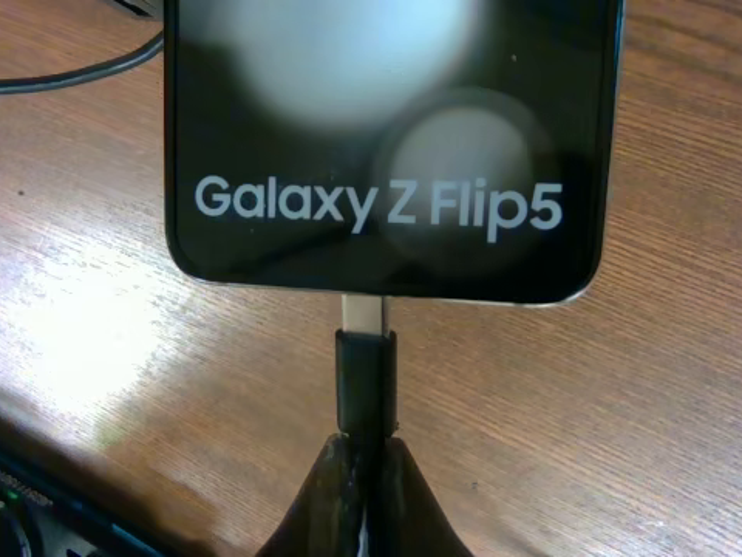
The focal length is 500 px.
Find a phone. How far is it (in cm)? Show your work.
Pixel: (390, 124)
Edge pixels: (166, 152), (609, 152)
Apparent size = 609 - 166 = 443 px
Real size ≈ 6.8 cm
Depth = focal length * real size / apparent size = 500 * 6.8 / 443 = 7.7 cm
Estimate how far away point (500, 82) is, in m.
0.072
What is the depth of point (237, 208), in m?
0.080
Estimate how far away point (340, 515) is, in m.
0.064
